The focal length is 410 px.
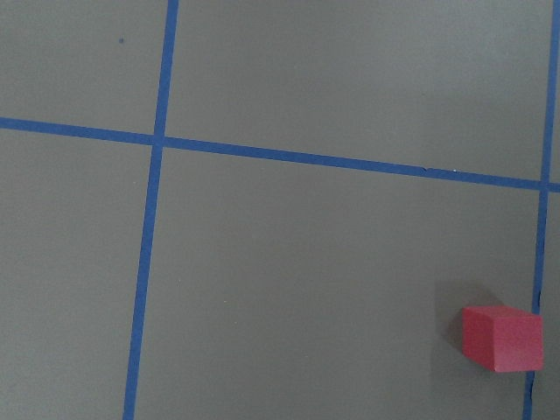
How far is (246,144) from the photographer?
393 mm

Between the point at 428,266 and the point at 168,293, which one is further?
the point at 428,266

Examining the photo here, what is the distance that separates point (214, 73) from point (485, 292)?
1.151 feet

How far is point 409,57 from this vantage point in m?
0.415

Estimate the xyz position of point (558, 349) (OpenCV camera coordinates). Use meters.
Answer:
(0.295, 0.146, 0.427)

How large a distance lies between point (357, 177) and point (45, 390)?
0.352 m

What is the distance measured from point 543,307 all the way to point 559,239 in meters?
0.074

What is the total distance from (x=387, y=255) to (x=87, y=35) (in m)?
0.356

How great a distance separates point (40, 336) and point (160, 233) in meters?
0.141

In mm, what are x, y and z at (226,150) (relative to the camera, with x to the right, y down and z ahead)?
(-52, -59, 391)

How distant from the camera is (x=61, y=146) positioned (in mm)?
374

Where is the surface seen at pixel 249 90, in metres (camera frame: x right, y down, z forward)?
(-0.029, -0.118, 0.395)

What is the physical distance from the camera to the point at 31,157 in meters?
0.370

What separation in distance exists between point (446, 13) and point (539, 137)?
164 mm

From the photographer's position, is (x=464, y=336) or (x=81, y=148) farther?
(x=464, y=336)

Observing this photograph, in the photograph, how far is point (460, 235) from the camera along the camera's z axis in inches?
16.41

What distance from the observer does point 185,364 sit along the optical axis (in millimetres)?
382

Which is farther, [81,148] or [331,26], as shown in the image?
[331,26]

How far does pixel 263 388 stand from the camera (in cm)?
39.0

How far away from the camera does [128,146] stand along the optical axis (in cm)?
38.1

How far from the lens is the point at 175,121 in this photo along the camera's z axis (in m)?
0.386
